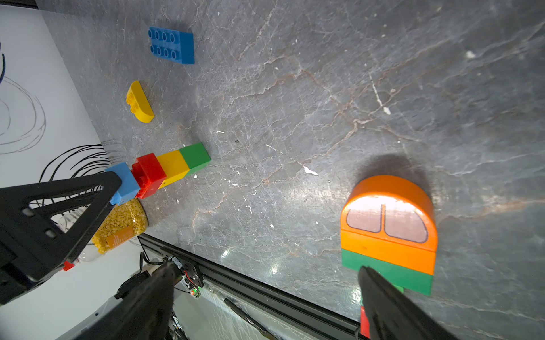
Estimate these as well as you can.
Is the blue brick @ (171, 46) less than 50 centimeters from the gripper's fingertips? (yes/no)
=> Yes
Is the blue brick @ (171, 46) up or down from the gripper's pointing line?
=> Up
